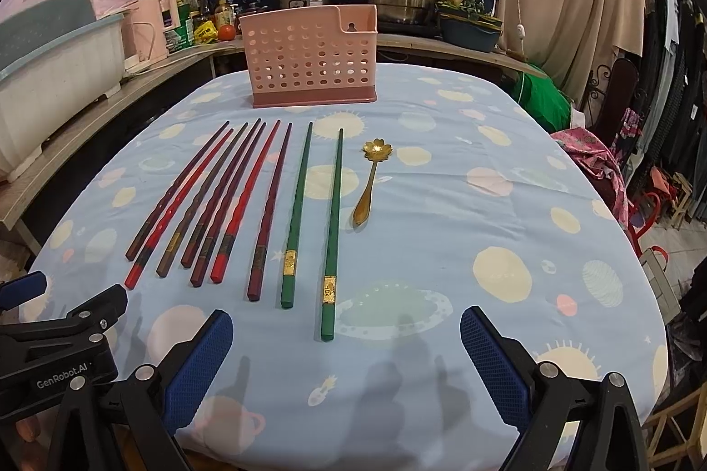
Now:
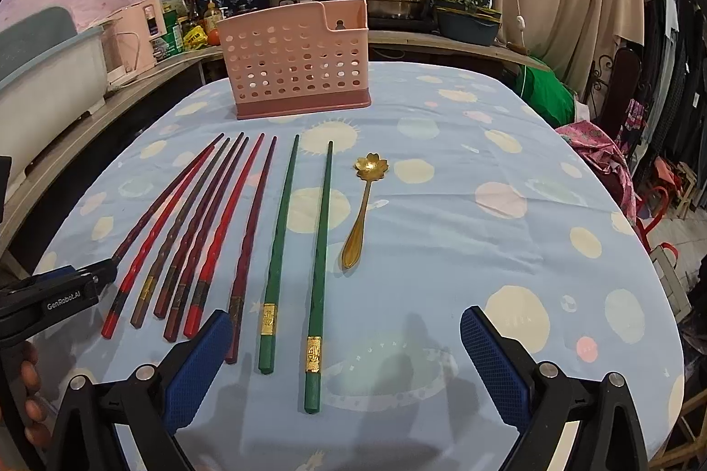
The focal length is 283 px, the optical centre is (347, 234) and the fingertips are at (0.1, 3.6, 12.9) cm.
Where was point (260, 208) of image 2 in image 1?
[280, 180]
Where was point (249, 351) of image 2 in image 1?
[271, 290]
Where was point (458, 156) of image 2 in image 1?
[453, 145]
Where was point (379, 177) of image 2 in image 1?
[384, 158]
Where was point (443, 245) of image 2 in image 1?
[436, 212]
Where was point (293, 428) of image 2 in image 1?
[308, 355]
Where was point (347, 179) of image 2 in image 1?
[356, 160]
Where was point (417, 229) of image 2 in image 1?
[415, 200]
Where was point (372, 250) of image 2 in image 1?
[377, 213]
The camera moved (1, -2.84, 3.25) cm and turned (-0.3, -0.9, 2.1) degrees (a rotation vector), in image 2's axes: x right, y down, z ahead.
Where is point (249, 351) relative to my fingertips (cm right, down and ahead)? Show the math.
Same point in image 1: (271, 290)
Lens distortion: too large to triangulate
Depth ≈ 14.0 cm
Right of the camera ≈ -5.5 cm
Down from the camera ≈ 6.5 cm
From the fingertips = (right, down, depth) − fingertips = (-5.5, 6.5, 14.0) − (0.1, 3.6, 12.9) = (-5.6, 2.9, 1.1) cm
Would closing now pinch that exact spot? no
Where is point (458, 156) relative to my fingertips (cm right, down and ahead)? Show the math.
Same point in image 1: (453, 145)
Lens distortion: too large to triangulate
Depth ≈ 25.4 cm
Right of the camera ≈ 10.8 cm
Down from the camera ≈ -7.7 cm
From the fingertips = (right, down, depth) − fingertips = (10.8, -7.7, 25.4) − (0.1, 3.6, 12.9) = (10.7, -11.3, 12.5) cm
Would closing now pinch that exact spot? no
